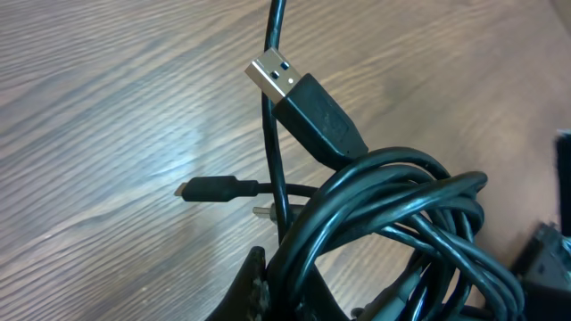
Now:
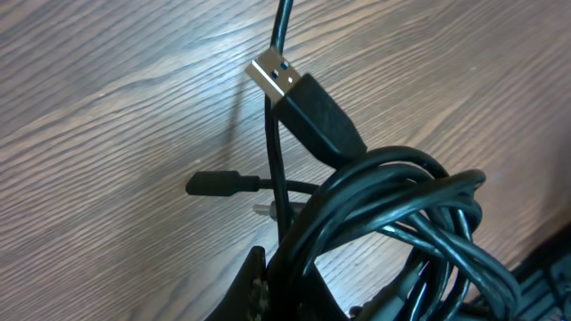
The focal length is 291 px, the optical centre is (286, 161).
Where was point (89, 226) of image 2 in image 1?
out of view
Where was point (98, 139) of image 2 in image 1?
[39, 281]
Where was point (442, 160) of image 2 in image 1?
[371, 255]
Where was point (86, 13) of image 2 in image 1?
[40, 164]
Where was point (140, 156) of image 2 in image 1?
[84, 292]
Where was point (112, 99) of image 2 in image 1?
[59, 239]
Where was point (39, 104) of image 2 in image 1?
out of view
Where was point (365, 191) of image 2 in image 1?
on the gripper
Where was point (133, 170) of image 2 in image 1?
[75, 308]
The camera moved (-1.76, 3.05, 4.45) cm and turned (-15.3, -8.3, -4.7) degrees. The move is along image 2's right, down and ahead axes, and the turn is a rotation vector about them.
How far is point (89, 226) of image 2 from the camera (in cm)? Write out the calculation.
Same point in image 1: out of view, so can't triangulate
Depth ~ 22.8 cm
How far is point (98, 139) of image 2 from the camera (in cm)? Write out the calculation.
Same point in image 1: (39, 281)
Lens distortion: small
Corrected for the turn = (39, 281) rotated by (15.3, 8.3, 4.7) degrees = (111, 175)
Disparity in y = 175 - 139 = 36 px
Pixels from centre = 175 - 161 = 14 px
Depth = (focal length * move down - pixels from centre * move ahead) / disparity = (291 * 3.05 - 14 * 4.45) / 36 = (887.55 - 62.3) / 36 = 825.25 / 36 = 22.9 cm
